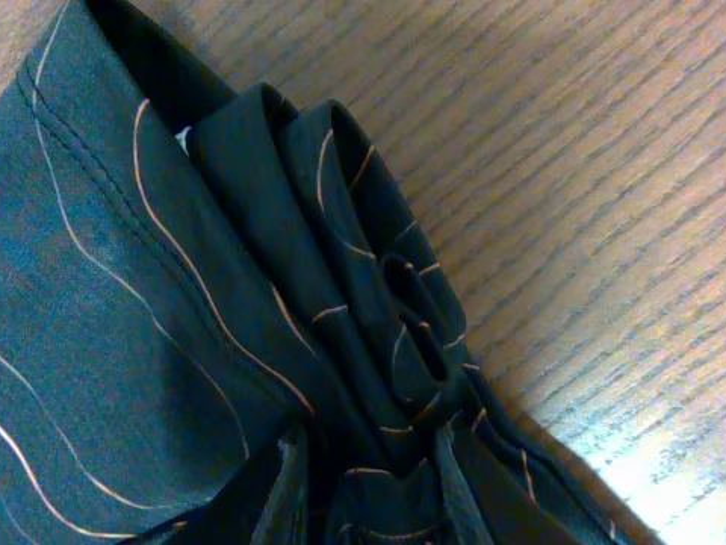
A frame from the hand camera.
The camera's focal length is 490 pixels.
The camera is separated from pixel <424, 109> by 9.2cm.
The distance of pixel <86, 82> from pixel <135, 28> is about 1.6cm.
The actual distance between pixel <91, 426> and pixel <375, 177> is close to 8.6cm.
